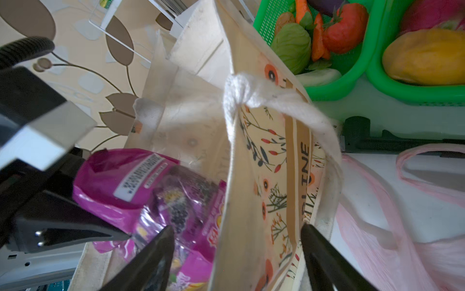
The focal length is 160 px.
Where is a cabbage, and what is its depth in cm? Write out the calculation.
Location: (291, 44)
Edges: (280, 30), (308, 62)
Size in the image = √((308 - 280)² + (62 - 30)²) = 43 px
Physical size ≈ 8.5 cm
Depth = focal length × physical size / size in the image = 160 × 8.5 / 43 = 31.6 cm
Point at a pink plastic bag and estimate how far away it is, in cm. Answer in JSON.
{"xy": [402, 265], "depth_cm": 20.0}
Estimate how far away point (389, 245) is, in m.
0.229
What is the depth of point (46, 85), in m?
0.097
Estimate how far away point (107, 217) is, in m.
0.128
